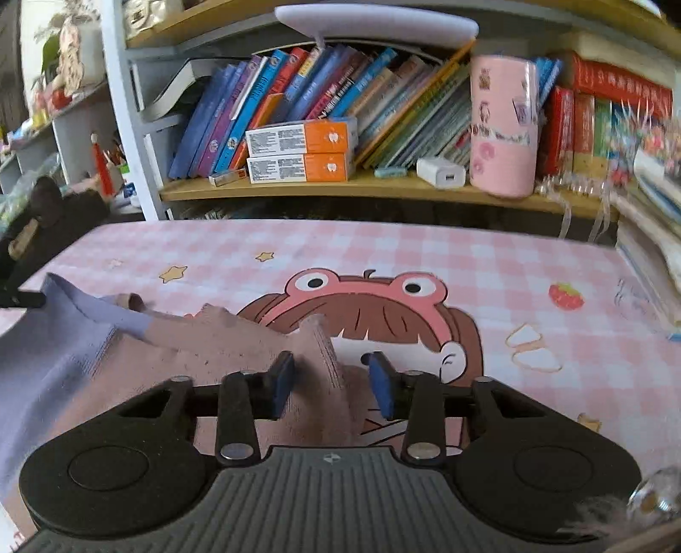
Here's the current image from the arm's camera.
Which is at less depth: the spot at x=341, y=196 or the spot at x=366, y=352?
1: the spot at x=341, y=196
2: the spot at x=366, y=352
2

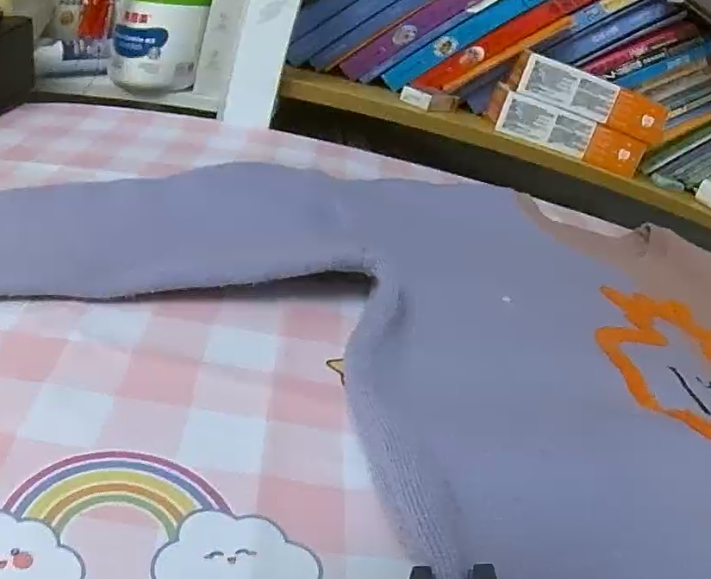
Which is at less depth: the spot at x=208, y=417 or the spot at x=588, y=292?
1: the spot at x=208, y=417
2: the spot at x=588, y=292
1

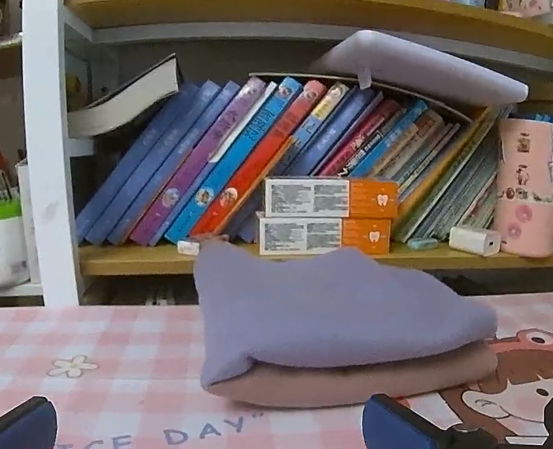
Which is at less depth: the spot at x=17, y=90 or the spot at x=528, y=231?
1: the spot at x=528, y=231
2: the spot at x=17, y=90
1

